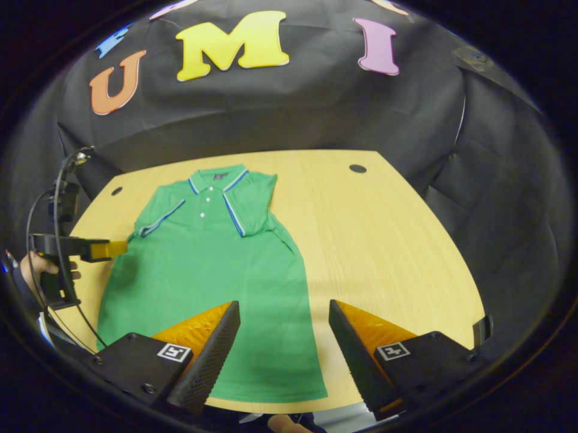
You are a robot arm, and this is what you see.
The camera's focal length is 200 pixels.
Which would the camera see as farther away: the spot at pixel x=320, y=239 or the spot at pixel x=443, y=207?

The spot at pixel x=443, y=207, it's more distant.

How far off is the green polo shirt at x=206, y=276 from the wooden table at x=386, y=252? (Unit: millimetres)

roughly 321 mm

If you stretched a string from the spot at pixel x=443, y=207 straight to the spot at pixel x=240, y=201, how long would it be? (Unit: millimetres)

Roughly 836 mm in a straight line.

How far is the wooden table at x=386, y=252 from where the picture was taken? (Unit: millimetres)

Looks like 319 mm.

